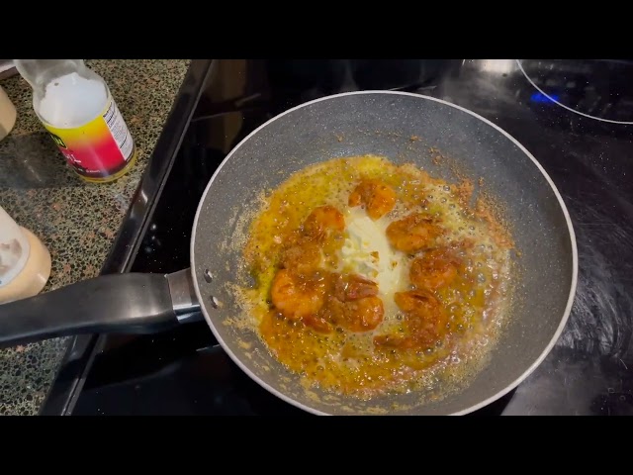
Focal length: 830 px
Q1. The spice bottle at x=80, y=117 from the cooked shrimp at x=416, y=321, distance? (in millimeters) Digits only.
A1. 283

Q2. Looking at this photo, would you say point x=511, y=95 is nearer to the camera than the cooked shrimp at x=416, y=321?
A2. no

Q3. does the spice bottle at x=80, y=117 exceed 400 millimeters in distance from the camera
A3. yes

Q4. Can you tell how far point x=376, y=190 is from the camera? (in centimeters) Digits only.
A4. 63.4

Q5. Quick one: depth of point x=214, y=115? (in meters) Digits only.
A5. 0.687

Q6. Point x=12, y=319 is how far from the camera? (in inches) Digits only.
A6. 20.5

